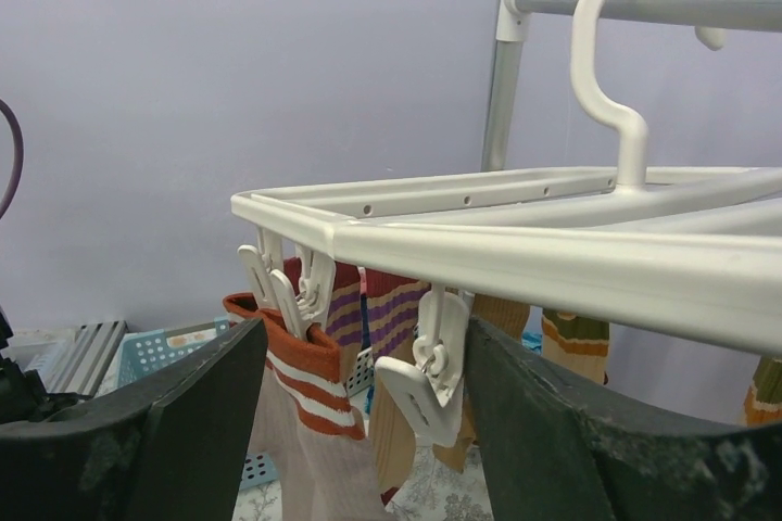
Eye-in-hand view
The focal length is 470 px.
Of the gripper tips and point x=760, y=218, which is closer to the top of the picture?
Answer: point x=760, y=218
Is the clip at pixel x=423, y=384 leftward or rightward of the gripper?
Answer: right
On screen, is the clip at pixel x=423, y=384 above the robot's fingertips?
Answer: no
